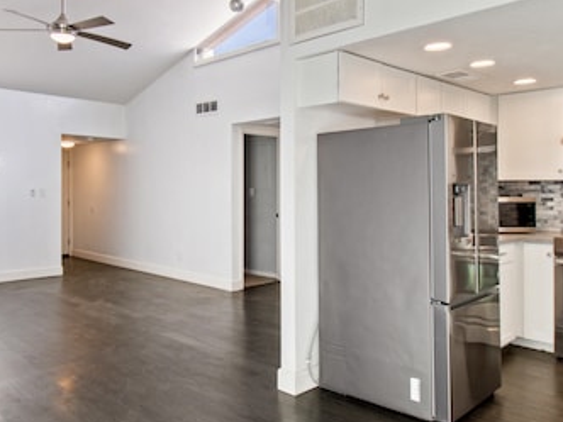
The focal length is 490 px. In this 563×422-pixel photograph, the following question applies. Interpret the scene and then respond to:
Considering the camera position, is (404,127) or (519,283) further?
(519,283)

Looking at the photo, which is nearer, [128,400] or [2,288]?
[128,400]

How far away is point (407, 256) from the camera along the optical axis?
3024 mm

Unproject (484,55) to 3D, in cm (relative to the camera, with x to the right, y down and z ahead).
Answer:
(126, -99, 321)

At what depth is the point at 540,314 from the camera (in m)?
4.22

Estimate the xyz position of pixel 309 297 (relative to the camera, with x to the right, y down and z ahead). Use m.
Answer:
(0.18, 0.59, 3.46)

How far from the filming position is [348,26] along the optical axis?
9.55 feet

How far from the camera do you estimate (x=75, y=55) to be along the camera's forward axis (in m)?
6.40

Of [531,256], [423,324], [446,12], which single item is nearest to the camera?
[446,12]

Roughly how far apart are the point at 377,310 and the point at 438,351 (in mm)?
414

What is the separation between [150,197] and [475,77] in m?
5.48

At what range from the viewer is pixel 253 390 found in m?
3.38

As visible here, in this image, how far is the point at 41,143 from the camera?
7383mm

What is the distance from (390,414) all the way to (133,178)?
20.7 feet

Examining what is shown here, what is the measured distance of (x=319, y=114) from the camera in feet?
11.4

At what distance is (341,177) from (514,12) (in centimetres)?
133

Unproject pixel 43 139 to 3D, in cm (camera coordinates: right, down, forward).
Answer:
(-376, -112, 740)

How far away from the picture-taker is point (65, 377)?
351cm

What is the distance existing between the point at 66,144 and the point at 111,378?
7.00 metres

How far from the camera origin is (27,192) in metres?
7.26

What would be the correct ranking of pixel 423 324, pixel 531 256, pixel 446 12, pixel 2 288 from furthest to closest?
pixel 2 288
pixel 531 256
pixel 423 324
pixel 446 12

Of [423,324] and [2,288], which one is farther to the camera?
[2,288]

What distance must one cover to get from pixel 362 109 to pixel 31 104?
5846 mm
